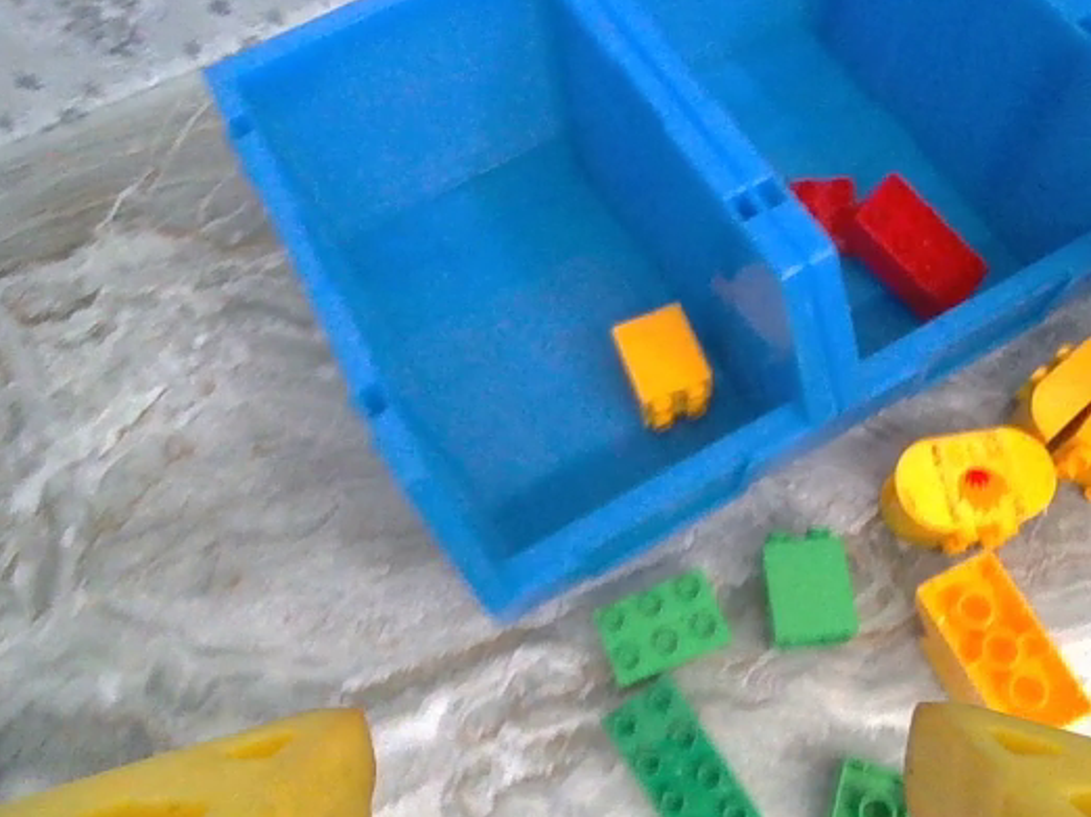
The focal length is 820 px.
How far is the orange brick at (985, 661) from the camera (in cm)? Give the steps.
True size ≈ 4.6 cm
Endpoints: (944, 689), (1042, 624)
Size in pixels = √((1042 - 944)² + (689 - 624)²) = 118 px
Depth = focal length × true size / size in pixels = 820 × 4.6 / 118 = 32.0 cm
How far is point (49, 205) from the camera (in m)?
0.450
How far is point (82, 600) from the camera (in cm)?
36.5
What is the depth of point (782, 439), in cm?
31.1
